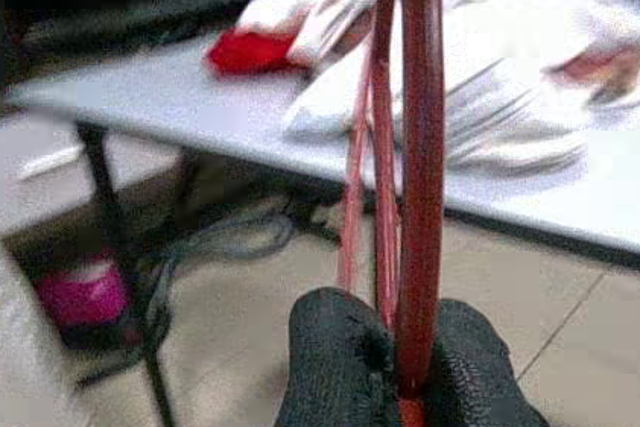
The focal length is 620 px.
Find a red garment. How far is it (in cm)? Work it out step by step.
Pixel: (242, 52)
Endpoints: (250, 32), (250, 73)
Size in the image = 73 - 32 = 41 px
True size ~ 4.3 cm
Depth = focal length * true size / size in the image = 620 * 4.3 / 41 = 65.0 cm
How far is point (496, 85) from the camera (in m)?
0.411
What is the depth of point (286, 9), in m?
0.698
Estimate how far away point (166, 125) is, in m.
0.601
